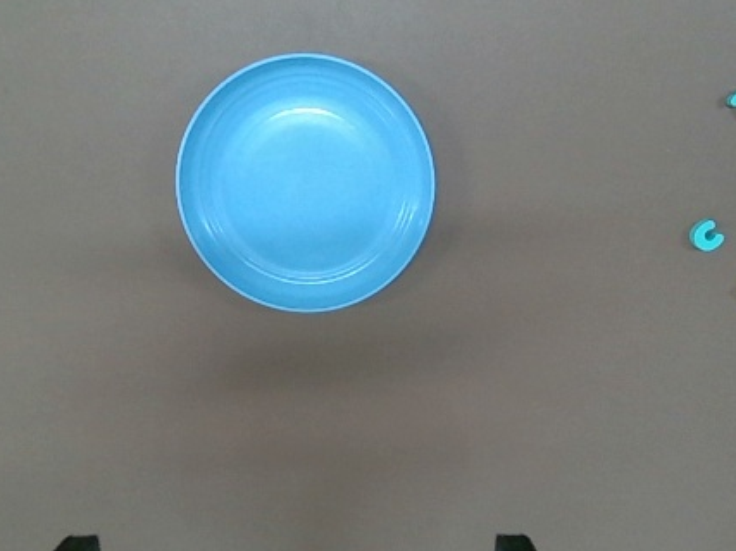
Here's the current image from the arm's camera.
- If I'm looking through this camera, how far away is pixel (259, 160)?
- 52.0 centimetres
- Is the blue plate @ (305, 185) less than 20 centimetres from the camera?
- no
